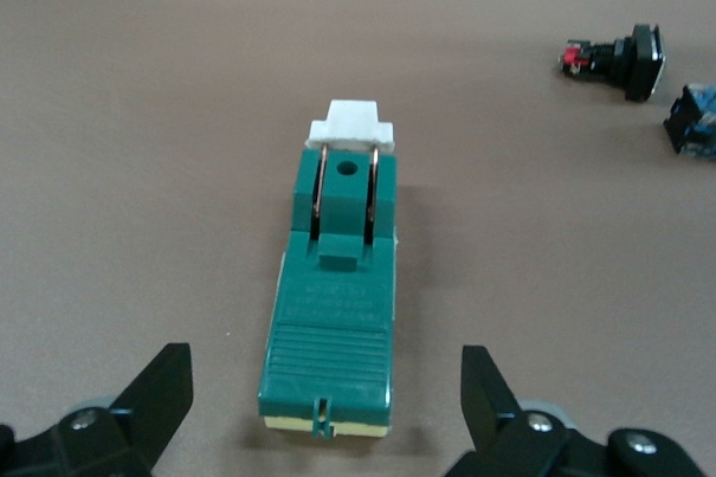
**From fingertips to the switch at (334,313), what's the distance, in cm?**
Around 2.1 cm to the switch at (334,313).

